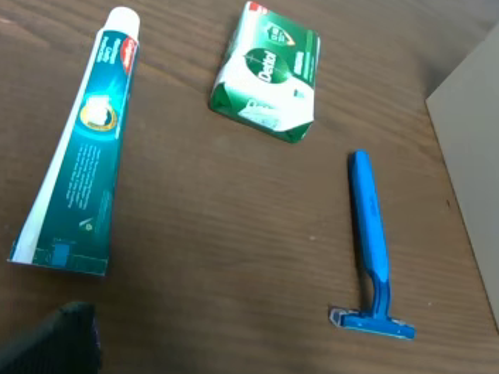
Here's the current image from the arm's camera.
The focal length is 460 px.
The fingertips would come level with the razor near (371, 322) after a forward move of 0.09 meters.
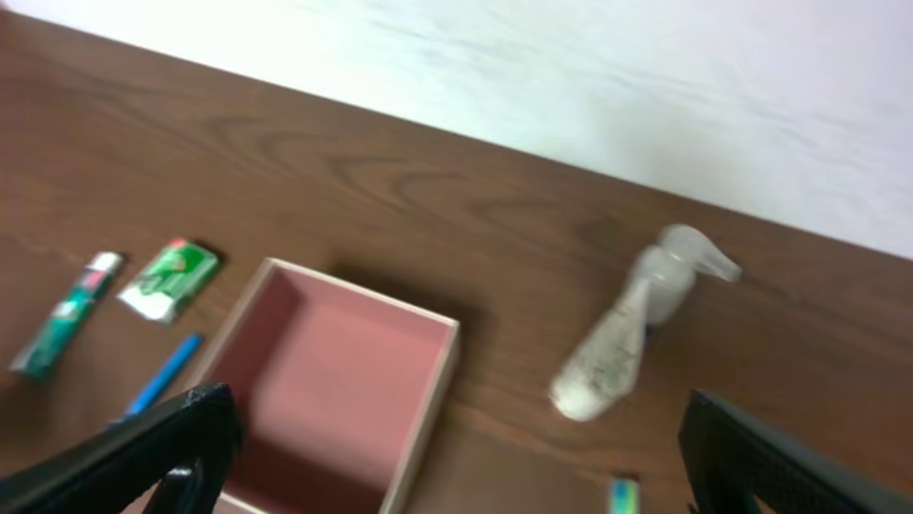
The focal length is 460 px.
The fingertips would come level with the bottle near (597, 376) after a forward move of 0.18 meters.
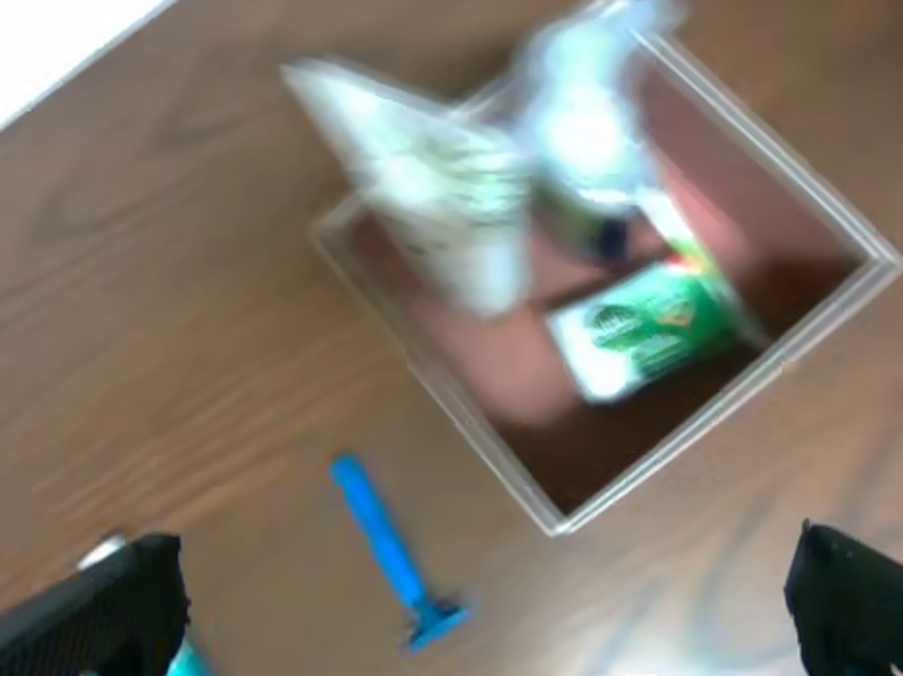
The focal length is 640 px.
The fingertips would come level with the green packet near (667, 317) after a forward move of 0.24 meters.
